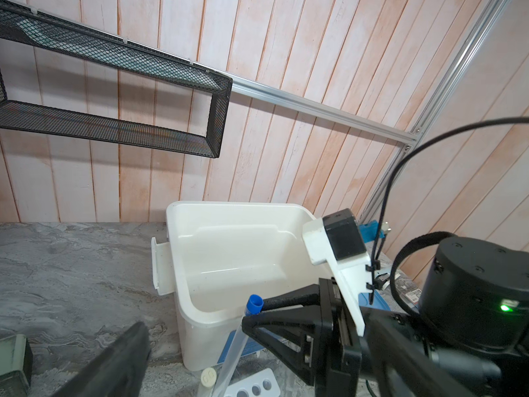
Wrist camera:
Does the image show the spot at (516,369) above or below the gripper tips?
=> Below.
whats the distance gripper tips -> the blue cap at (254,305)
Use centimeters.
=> About 13.6 centimeters.
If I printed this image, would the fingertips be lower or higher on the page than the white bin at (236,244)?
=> Lower.
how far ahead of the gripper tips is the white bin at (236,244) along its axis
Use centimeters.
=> About 36.3 centimeters.
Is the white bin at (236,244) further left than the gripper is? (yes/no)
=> Yes.
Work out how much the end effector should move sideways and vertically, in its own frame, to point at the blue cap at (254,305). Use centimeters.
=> Left 0.1 centimeters / down 9.7 centimeters.
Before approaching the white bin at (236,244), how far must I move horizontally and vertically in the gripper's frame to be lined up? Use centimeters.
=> Left 4.4 centimeters / down 22.3 centimeters.
